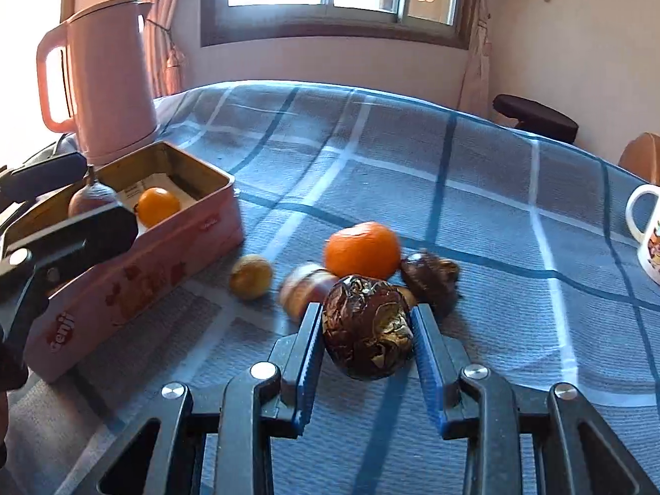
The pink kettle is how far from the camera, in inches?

11.1

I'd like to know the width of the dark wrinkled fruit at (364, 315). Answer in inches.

1.2

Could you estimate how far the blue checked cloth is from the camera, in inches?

7.5

